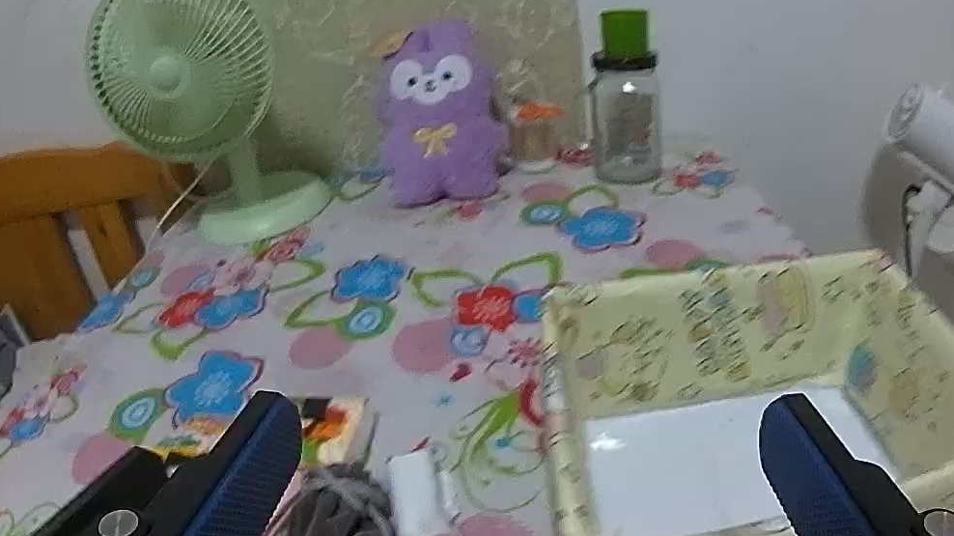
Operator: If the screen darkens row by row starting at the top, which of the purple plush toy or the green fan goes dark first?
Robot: The green fan
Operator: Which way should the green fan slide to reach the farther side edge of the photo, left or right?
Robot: Right
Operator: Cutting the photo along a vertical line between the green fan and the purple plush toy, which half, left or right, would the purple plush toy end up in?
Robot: Right
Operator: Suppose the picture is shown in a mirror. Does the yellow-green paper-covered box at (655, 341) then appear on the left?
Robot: Yes
